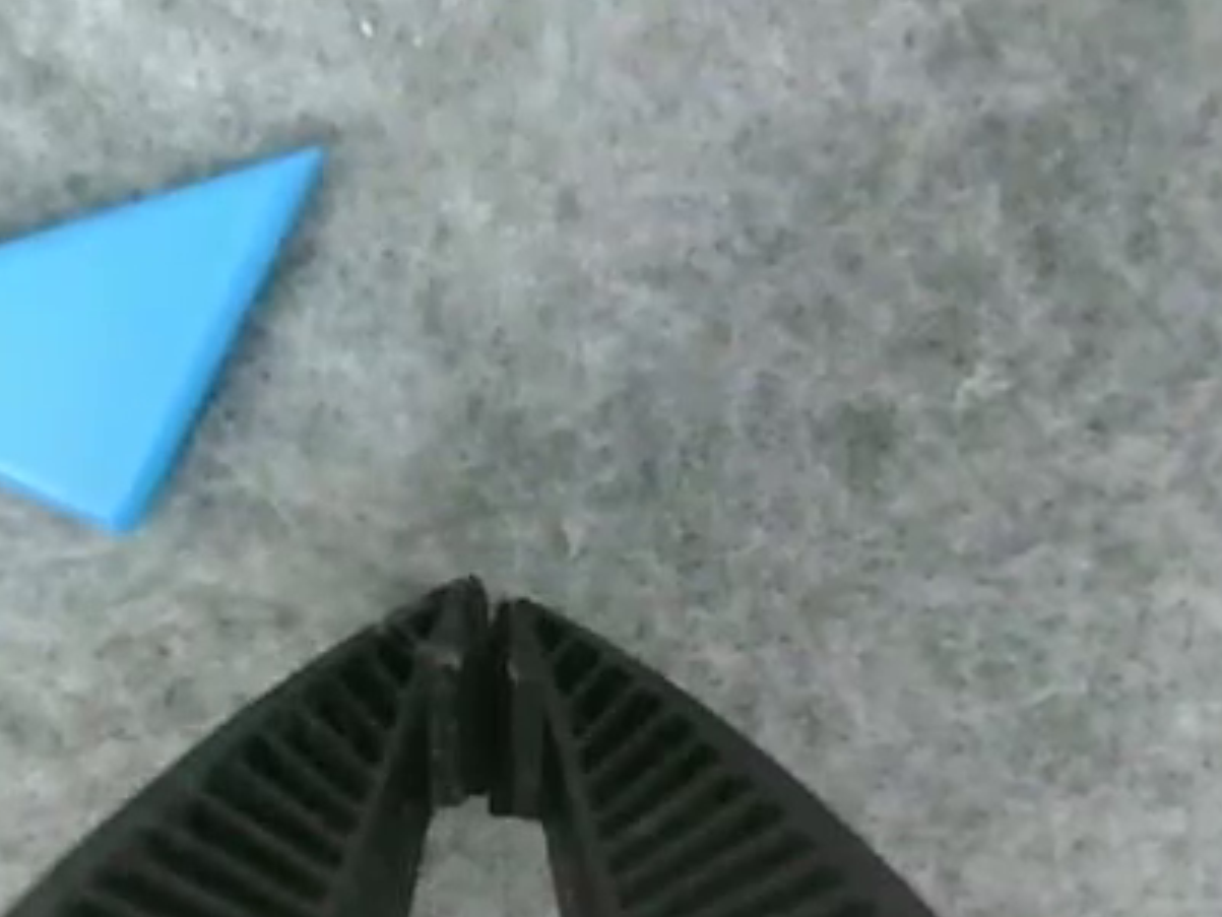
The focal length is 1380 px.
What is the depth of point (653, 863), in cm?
9.3
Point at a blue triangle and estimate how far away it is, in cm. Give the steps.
Pixel: (53, 330)
Opposite edges: (12, 243), (100, 525)
Apparent span = √((100 - 12)² + (525 - 243)²) = 295 px
True span ≈ 2.3 cm
Depth = focal length · true span / apparent span = 1380 · 2.3 / 295 = 10.8 cm
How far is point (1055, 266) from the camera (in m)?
0.12
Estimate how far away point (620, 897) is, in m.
0.09
